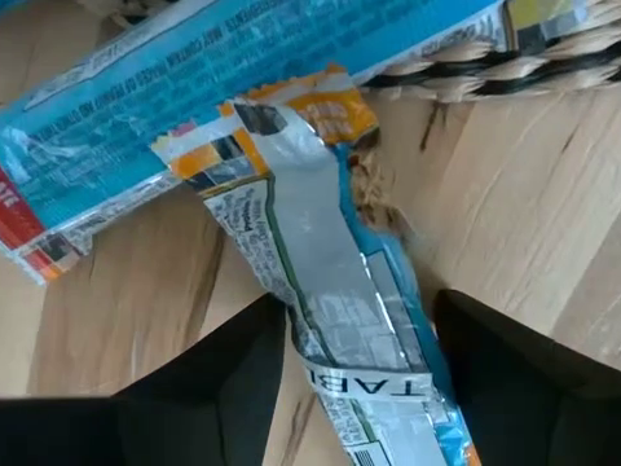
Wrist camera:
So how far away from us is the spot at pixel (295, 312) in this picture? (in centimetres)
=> 8.9 cm
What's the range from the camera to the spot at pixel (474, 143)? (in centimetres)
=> 9.9 cm
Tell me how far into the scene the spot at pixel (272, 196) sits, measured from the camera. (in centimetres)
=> 8.1 cm
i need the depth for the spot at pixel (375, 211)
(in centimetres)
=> 8.3 cm
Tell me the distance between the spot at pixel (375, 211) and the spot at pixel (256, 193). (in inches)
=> 0.9 in
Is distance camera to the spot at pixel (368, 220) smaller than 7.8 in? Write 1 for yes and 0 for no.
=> 1
